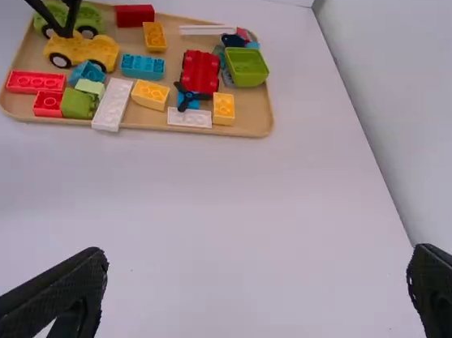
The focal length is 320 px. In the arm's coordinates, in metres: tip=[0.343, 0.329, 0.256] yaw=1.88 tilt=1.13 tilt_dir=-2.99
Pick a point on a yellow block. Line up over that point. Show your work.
Yellow block: at (223, 114)
Spot straight below the gripper: below the picture
Error right in the picture ~ 0.026 m
Error up in the picture ~ 0.301 m
Picture right, in the arm's axes = (cos(yaw), sin(yaw)) = (cos(1.88), sin(1.88)) = (-0.304, 0.953)
Picture up, in the arm's axes = (-sin(yaw), cos(yaw)) = (-0.953, -0.304)
Move = error right * picture right + error up * picture up = 0.026 * (-0.304, 0.953) + 0.301 * (-0.953, -0.304) = (-0.295, -0.067) m
Target = tip + move = (0.343, 0.329) + (-0.295, -0.067) = (0.048, 0.262) m
Length of the move = sqrt((-0.295)**2 + (-0.067)**2) = 0.303 m
Lined up before moving (within 0.02 m)? 0.303 >= 0.02, so no
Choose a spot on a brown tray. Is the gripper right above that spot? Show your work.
Brown tray: at (254, 117)
Spot straight below the gripper: below the picture
Error right in the picture ~ 0.080 m
Error up in the picture ~ 0.328 m
Picture right, in the arm's axes = (cos(yaw), sin(yaw)) = (cos(1.88), sin(1.88)) = (-0.304, 0.953)
Picture up, in the arm's axes = (-sin(yaw), cos(yaw)) = (-0.953, -0.304)
Move = error right * picture right + error up * picture up = 0.080 * (-0.304, 0.953) + 0.328 * (-0.953, -0.304) = (-0.337, -0.023) m
Target = tip + move = (0.343, 0.329) + (-0.337, -0.023) = (0.006, 0.306) m
Length of the move = sqrt((-0.337)**2 + (-0.023)**2) = 0.338 m
Lined up (within 0.02 m)? 0.338 >= 0.02, so no
